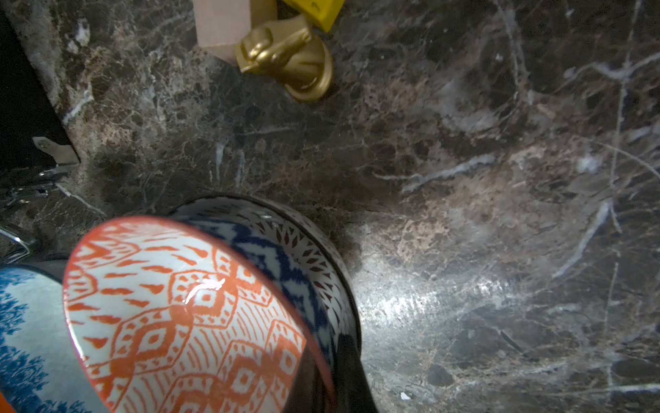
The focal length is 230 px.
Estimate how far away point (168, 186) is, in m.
0.18
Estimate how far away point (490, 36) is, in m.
0.11
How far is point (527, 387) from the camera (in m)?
0.14
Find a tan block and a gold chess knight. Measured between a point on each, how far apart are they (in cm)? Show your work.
Tan block: at (225, 19), depth ≈ 10.8 cm
Gold chess knight: at (280, 50), depth ≈ 9.0 cm
Gap in the image plane ≈ 3.9 cm
Depth gap = 10.8 - 9.0 = 1.8 cm
Distance = √(gap in the image plane² + depth gap²) = √(3.9² + 1.8²) = 4.3 cm
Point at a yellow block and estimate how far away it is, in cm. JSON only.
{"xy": [319, 14], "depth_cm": 11.2}
